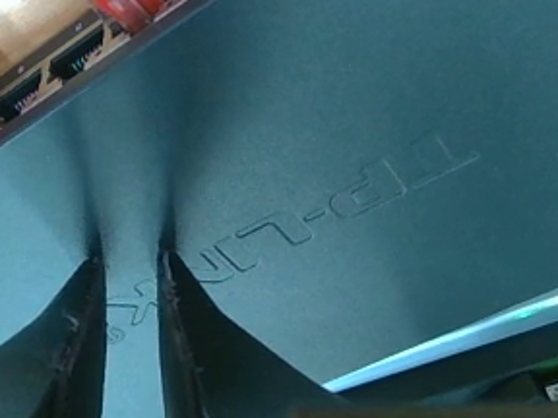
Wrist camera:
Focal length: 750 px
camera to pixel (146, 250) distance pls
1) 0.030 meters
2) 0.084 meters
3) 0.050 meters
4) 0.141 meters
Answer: 4)
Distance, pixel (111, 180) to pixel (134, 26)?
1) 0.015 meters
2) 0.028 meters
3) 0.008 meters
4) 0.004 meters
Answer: 2)
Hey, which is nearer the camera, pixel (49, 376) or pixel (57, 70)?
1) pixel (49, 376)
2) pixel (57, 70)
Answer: 1)
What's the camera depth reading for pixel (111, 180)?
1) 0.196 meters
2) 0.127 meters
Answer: 2)
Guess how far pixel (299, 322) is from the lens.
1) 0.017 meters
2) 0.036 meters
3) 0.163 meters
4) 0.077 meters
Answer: 3)
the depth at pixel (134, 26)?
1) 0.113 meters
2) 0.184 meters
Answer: 1)
